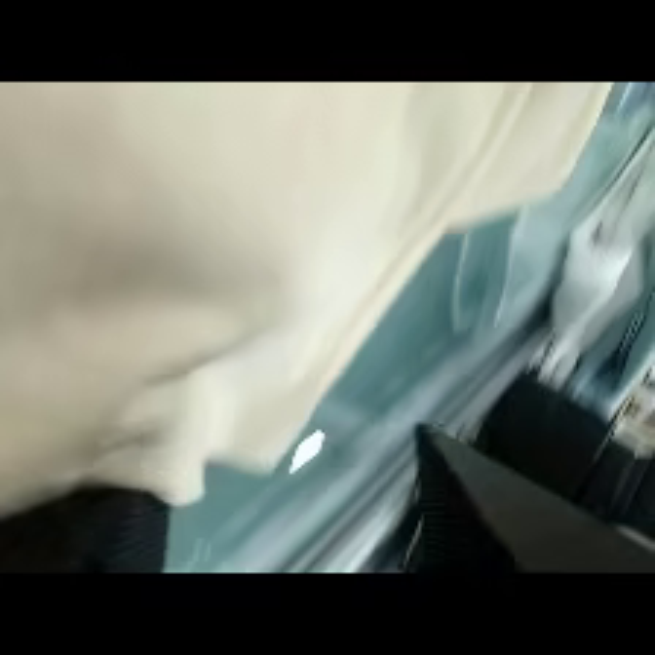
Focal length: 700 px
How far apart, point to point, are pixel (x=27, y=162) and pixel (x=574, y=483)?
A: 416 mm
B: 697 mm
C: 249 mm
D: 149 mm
A
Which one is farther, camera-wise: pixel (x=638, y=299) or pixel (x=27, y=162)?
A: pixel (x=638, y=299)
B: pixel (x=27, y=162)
A
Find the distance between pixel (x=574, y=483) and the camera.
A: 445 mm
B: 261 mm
A
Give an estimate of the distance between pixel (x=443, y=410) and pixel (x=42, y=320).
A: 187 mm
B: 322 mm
B
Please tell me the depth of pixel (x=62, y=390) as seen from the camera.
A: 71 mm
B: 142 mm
B
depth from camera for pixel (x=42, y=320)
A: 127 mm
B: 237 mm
A
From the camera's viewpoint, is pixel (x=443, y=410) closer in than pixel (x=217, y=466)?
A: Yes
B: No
B
